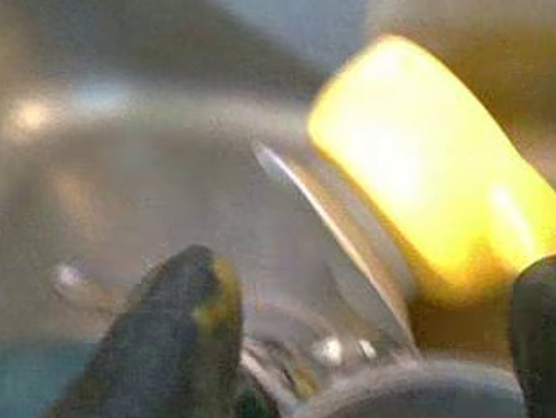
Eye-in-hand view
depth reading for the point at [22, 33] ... 35.3 cm.
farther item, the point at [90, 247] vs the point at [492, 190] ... The point at [90, 247].
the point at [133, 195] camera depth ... 36.8 cm.
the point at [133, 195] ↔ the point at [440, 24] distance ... 17.3 cm.
